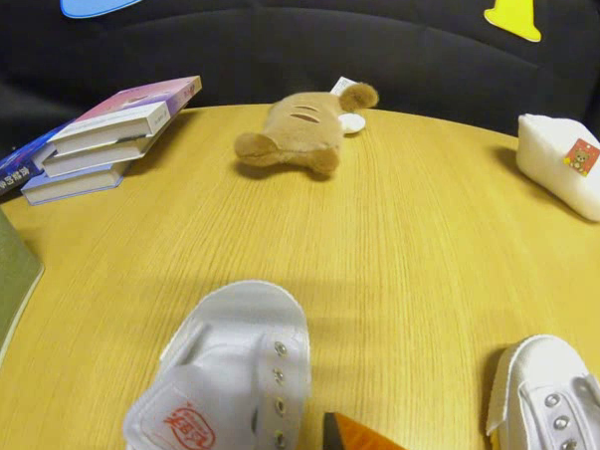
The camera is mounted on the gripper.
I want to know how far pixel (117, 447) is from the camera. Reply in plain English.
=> That's 5.6 inches.
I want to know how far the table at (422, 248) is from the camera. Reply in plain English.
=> That's 11.2 inches.
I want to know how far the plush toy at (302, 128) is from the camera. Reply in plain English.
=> That's 14.3 inches.
